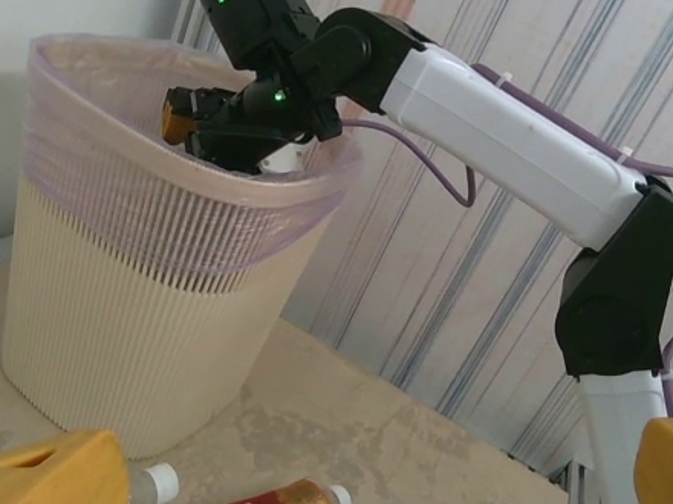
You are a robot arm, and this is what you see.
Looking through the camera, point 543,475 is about 81.6 centimeters away.
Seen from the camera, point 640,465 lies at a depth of 9.0 centimeters.
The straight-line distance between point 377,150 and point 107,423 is 45.5 centimeters.
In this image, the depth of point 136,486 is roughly 47.8 centimeters.
